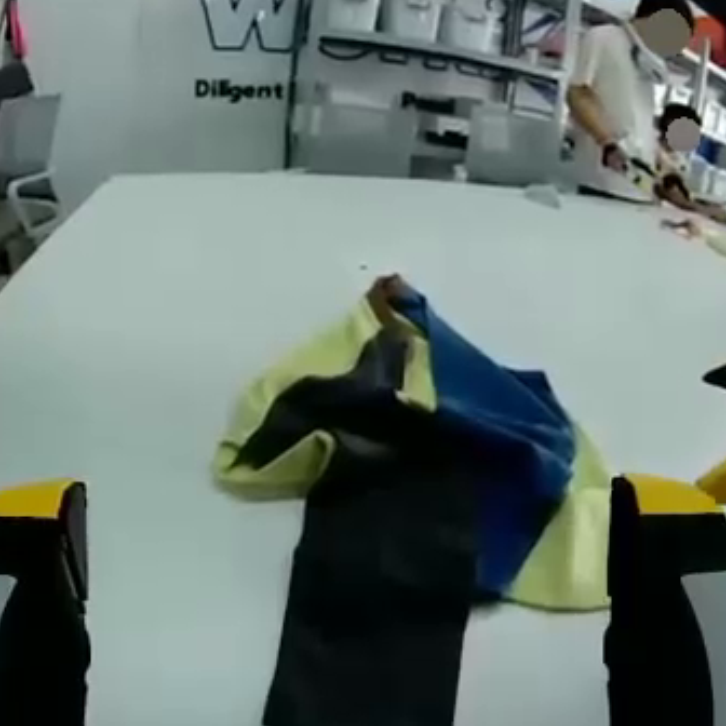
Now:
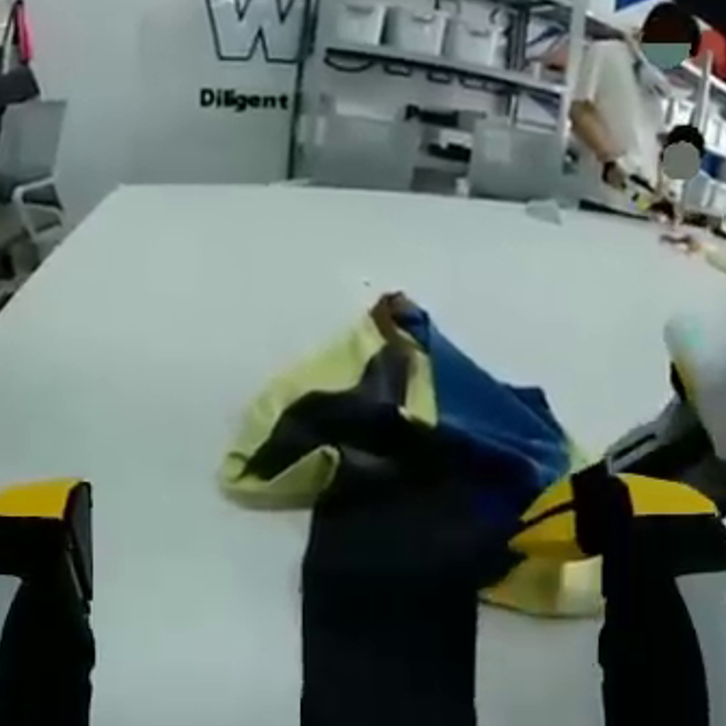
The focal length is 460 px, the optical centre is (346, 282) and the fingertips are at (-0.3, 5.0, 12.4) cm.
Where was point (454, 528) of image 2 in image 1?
[454, 516]
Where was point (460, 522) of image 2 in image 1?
[459, 510]
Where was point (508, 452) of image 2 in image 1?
[511, 437]
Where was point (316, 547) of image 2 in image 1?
[309, 538]
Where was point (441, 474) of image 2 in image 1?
[441, 460]
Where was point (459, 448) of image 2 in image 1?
[459, 432]
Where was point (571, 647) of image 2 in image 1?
[576, 641]
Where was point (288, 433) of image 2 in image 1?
[281, 419]
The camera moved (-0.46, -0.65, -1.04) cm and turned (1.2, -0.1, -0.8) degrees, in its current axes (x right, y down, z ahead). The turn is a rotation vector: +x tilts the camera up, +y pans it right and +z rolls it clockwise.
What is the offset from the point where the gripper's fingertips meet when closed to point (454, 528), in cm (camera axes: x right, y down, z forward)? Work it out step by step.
In image 1: (454, 516)
Lens distortion: too large to triangulate
Estimated depth: about 25.1 cm
Right of the camera: about 6.7 cm
Down from the camera: about 15.3 cm
Offset = (right, down, depth) - fingertips = (6.7, 15.3, 25.1) - (-0.3, 5.0, 12.4) = (7.0, 10.3, 12.7) cm
Would closing now pinch that exact spot? no
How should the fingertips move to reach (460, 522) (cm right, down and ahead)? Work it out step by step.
In image 1: (459, 510)
Lens distortion: too large to triangulate
Estimated depth: about 25.7 cm
Right of the camera: about 7.2 cm
Down from the camera: about 15.3 cm
Offset = (right, down, depth) - fingertips = (7.2, 15.3, 25.7) - (-0.3, 5.0, 12.4) = (7.5, 10.3, 13.3) cm
Would closing now pinch that exact spot? no
